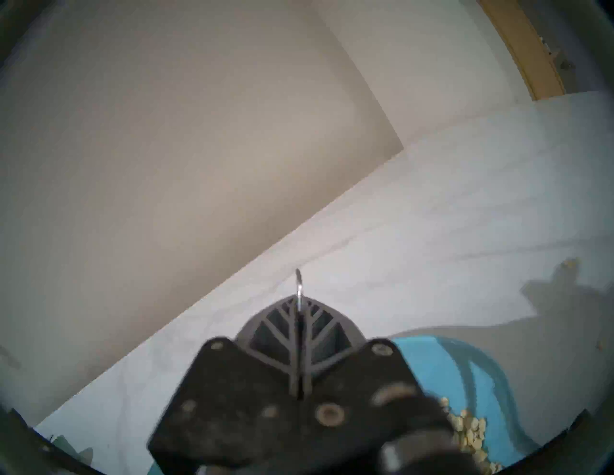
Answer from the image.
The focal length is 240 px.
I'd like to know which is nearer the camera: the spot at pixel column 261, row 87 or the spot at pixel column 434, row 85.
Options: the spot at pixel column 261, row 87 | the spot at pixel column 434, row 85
the spot at pixel column 434, row 85
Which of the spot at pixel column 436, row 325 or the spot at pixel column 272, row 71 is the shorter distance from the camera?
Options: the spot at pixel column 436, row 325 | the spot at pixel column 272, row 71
the spot at pixel column 436, row 325
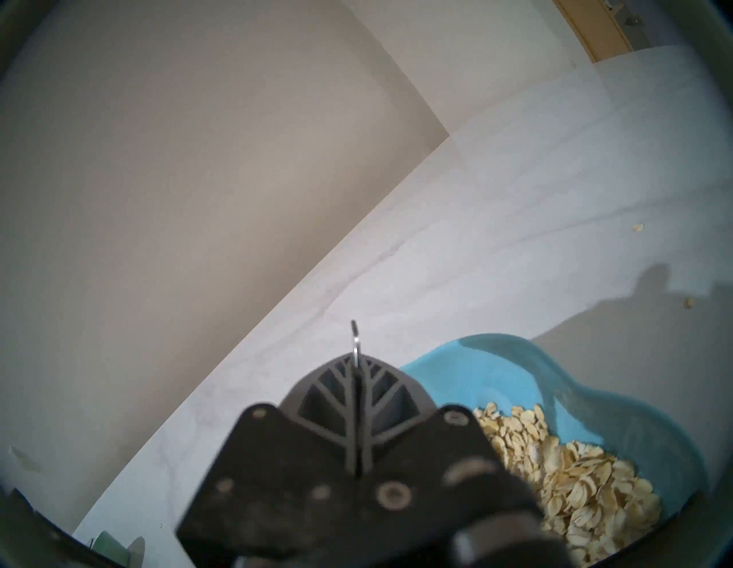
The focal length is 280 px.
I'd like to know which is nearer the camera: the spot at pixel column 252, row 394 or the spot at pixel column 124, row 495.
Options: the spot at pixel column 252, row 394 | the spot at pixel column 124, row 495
the spot at pixel column 252, row 394
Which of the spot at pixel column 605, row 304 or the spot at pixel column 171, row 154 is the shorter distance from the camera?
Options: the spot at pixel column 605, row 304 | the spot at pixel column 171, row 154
the spot at pixel column 605, row 304
